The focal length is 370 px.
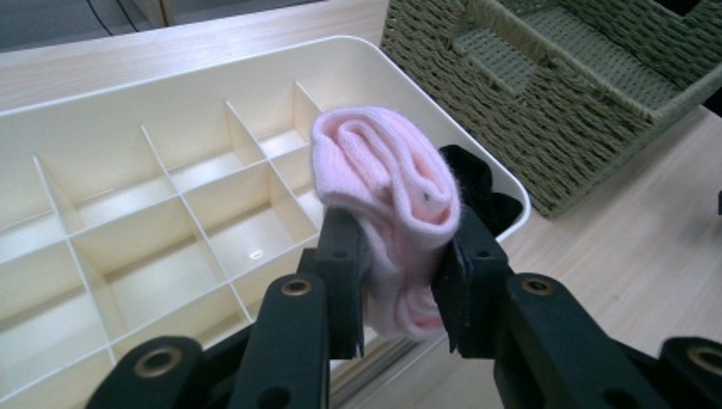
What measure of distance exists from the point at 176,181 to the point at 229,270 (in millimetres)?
82

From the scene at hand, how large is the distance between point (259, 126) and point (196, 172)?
61mm

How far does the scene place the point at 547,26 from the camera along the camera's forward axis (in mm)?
537

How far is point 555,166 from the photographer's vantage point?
0.980 feet

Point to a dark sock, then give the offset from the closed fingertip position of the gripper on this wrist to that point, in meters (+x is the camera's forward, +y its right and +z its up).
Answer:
[481,193], offset (0.117, 0.065, 0.014)

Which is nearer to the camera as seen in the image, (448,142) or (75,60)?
(448,142)

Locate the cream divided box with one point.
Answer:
(128, 212)

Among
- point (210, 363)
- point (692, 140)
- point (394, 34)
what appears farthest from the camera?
point (692, 140)

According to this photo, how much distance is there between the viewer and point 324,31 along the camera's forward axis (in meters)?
0.42

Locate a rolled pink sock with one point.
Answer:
(387, 193)

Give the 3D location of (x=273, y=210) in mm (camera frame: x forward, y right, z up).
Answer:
(272, -65, -4)

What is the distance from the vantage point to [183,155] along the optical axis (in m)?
0.27

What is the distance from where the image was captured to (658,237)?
34.1cm

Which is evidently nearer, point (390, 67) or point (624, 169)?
point (390, 67)

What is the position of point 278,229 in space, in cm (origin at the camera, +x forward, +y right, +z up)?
(26.4, -6.0, -1.8)

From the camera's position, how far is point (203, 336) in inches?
8.46

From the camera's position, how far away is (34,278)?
0.631 feet

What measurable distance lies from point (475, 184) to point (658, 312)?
201mm

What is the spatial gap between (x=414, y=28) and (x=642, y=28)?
38.1 cm

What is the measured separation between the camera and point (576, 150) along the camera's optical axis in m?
0.28
